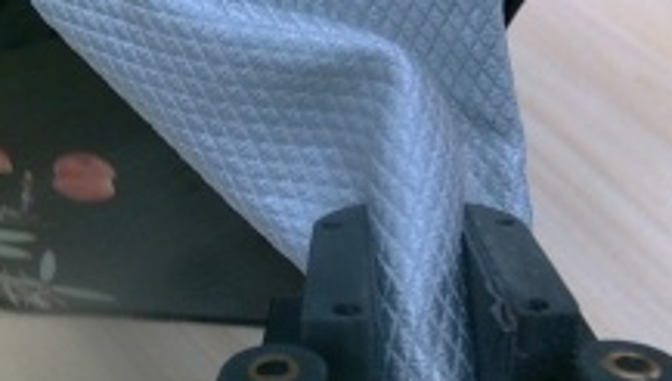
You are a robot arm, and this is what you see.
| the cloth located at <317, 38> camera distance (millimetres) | 103 |
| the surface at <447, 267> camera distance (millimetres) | 92 |
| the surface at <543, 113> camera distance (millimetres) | 281 |
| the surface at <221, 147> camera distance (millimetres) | 112 |
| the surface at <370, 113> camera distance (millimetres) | 103 |
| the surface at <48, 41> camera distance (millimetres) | 137 |
